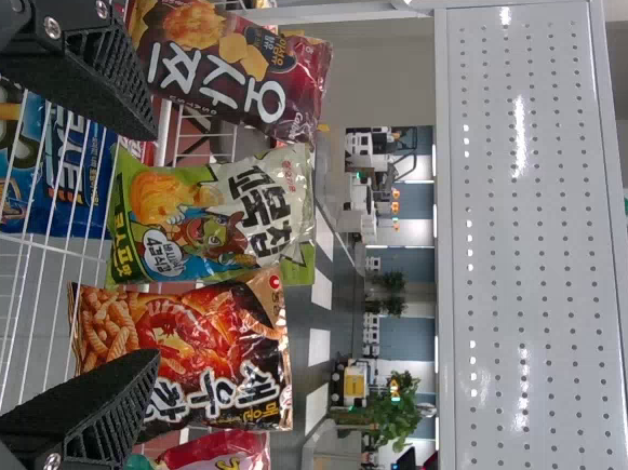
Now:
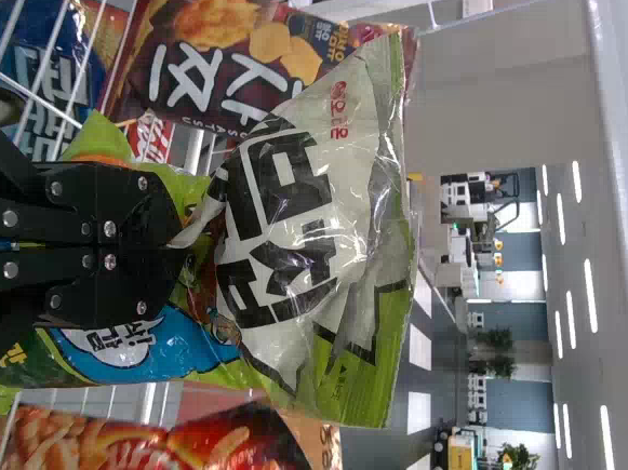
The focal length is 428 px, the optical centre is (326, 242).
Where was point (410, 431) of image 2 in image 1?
[310, 363]
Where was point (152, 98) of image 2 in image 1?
[150, 81]
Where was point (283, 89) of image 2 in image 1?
[242, 82]
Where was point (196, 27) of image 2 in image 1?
[180, 31]
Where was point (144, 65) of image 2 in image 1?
[144, 56]
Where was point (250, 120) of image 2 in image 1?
[219, 102]
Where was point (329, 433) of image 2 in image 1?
[275, 296]
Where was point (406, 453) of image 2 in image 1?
[307, 382]
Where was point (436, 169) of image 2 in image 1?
[342, 122]
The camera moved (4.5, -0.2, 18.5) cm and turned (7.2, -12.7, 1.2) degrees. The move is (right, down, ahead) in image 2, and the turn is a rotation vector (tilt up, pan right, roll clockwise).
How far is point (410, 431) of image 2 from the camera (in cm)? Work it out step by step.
Same point in image 1: (310, 363)
Lens distortion: small
Corrected for the turn = (310, 363) rotated by (-7.2, 12.7, -1.2) degrees = (411, 426)
Parallax in y = 426 - 431 = -5 px, too small to triangulate
Depth by eye ≈ 535.9 cm
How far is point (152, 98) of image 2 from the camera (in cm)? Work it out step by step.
Same point in image 1: (150, 81)
Lens distortion: small
Corrected for the turn = (150, 81) rotated by (-7.2, 12.7, -1.2) degrees = (255, 150)
Parallax in x = 255 - 152 = 103 px
Pixels from centre = 255 - 326 = -71 px
Depth = (focal length · move right - pixels from centre · move ahead) / parallax = (428 · 4.5 - (-71) · 18.5) / 103 = (1926 - (-1313.5)) / 103 = 3239.5 / 103 = 31.5 cm
